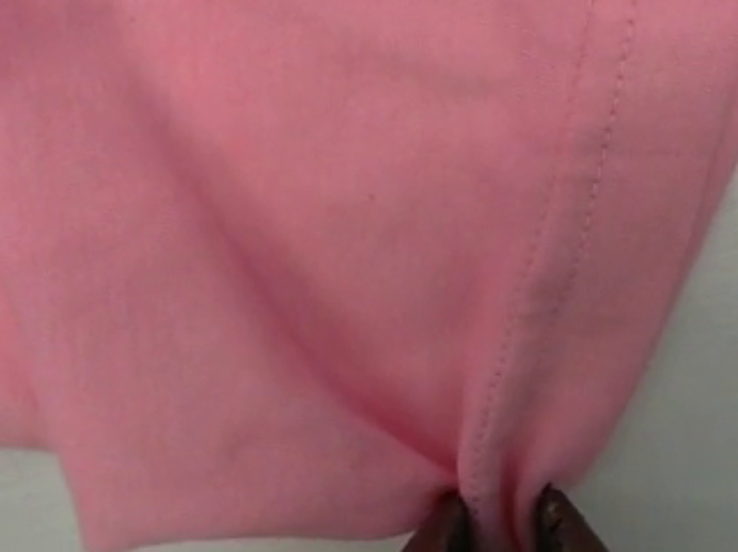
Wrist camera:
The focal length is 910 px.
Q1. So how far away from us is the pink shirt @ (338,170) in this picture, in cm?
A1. It's 13.8 cm away.

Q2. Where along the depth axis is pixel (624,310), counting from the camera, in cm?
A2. I'd say 13.2 cm.

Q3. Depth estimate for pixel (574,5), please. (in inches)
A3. 4.9 in.

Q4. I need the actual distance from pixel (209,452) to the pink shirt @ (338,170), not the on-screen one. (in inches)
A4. ~1.9 in

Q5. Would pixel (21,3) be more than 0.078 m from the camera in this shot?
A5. Yes

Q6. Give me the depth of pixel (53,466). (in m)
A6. 0.160 m.

